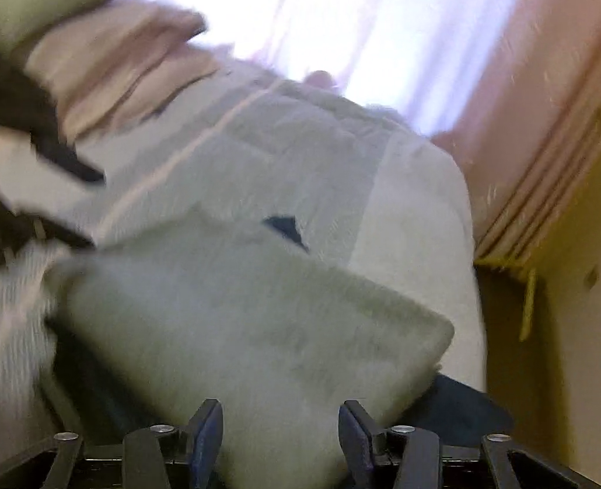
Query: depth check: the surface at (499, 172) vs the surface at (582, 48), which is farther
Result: The surface at (499, 172).
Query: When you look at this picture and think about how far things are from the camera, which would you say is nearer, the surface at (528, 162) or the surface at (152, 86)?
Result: The surface at (152, 86).
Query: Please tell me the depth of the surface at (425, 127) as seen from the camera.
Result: About 5.5ft.
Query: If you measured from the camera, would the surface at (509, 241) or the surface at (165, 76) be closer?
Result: The surface at (165, 76).
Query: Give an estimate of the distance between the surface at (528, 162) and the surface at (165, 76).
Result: About 4.8ft.
